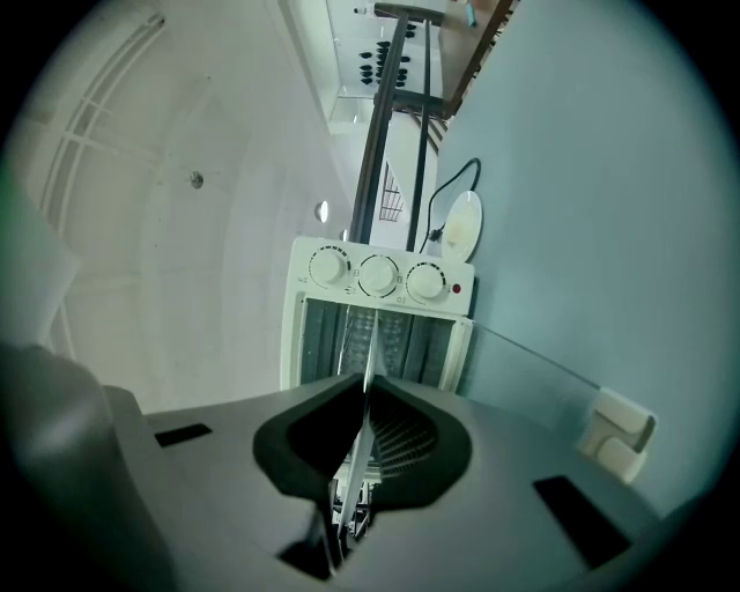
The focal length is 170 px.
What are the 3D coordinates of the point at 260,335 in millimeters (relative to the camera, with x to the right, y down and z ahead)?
(-2493, 943, 3506)

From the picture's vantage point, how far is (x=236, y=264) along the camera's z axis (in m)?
2.753

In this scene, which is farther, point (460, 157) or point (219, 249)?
point (219, 249)

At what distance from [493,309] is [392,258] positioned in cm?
14.3

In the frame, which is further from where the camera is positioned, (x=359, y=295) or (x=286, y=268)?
(x=286, y=268)

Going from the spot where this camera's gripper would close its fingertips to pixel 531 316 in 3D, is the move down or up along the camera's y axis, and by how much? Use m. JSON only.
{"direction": "up", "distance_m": 0.032}

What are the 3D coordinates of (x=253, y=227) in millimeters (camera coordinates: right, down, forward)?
(-2329, -1324, 2963)

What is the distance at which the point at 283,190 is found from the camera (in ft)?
11.221

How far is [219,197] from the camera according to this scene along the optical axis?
2.077m

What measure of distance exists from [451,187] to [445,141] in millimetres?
232

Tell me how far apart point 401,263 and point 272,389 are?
4924mm

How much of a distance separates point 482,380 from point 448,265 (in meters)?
0.153

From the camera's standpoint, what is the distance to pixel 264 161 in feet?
8.780

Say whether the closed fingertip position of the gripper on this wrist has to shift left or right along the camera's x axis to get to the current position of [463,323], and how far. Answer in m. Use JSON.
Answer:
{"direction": "right", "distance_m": 0.130}

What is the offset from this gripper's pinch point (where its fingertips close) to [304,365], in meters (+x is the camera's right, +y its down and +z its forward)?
(-0.091, 0.053, 0.131)

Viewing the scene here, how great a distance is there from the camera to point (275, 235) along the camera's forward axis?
3.582 metres

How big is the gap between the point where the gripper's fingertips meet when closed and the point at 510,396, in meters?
0.157

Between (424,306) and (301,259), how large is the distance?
169 millimetres

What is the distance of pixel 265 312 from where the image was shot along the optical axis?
3.638 m

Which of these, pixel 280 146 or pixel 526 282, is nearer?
pixel 526 282

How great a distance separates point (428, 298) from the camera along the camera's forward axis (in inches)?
8.50

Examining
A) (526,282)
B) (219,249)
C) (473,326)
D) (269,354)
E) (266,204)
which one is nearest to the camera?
(526,282)

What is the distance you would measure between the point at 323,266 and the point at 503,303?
0.717ft

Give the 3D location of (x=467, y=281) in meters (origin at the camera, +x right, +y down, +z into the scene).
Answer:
(0.128, -0.017, 0.216)

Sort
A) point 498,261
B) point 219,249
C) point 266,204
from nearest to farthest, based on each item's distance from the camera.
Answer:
point 498,261 < point 219,249 < point 266,204

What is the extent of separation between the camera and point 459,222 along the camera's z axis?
30.0 cm

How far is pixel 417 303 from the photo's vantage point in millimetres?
216
